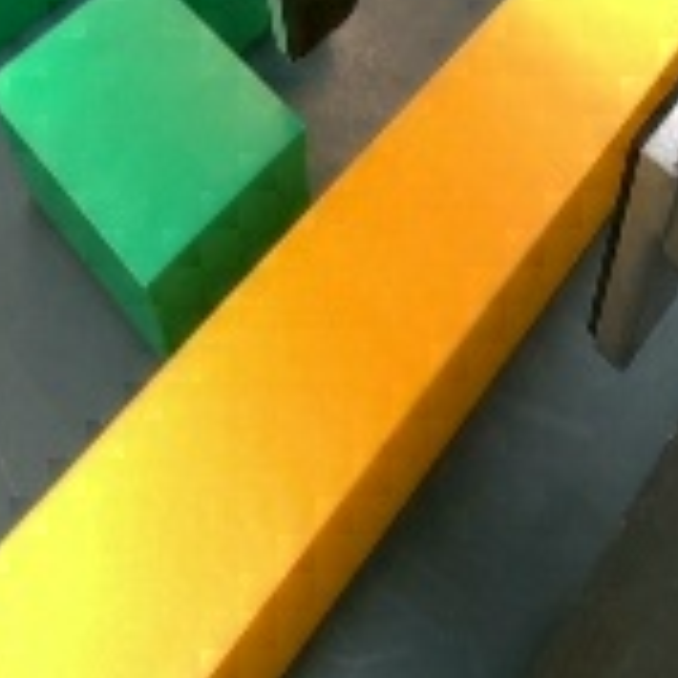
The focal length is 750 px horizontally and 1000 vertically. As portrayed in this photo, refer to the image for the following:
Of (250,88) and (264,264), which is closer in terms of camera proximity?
(264,264)

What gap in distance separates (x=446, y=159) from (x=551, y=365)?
0.159 feet

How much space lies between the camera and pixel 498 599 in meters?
0.155

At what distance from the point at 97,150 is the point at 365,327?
0.230ft

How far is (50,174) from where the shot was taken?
0.167 m

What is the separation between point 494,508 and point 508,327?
0.030 meters

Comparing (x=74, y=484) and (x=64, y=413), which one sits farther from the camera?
(x=64, y=413)

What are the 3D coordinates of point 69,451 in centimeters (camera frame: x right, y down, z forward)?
(-6.0, 1.9, 17.3)

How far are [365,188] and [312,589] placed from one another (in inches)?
2.36

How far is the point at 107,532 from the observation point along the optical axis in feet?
0.417

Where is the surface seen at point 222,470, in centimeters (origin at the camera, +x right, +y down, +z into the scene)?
(-2.0, 1.7, 13.0)

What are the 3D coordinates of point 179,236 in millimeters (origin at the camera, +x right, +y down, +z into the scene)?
(-33, -16, 158)

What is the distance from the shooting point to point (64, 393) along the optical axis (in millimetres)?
179

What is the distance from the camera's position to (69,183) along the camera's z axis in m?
0.164

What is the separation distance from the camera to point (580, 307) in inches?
7.14

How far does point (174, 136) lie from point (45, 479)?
0.208ft

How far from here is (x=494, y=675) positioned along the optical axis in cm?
15.0

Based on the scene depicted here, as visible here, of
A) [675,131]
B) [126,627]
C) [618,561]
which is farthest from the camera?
[618,561]

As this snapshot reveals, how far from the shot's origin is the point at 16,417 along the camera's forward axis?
0.177 m

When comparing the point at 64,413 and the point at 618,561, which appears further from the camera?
the point at 64,413

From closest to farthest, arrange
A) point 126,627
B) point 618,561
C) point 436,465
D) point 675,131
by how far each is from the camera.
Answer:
point 675,131
point 126,627
point 618,561
point 436,465

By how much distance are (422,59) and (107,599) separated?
145mm

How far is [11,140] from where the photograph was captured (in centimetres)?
18.1
